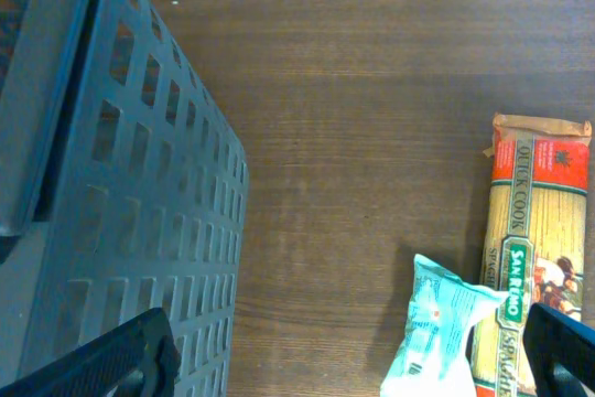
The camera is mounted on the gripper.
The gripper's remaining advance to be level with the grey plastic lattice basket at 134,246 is 71 millimeters.
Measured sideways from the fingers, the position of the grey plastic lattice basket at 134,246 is 102 millimeters to the left.
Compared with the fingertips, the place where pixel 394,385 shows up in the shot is lower.
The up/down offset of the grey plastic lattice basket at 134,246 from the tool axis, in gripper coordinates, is 22 millimeters down.
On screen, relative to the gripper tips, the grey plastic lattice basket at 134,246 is higher.
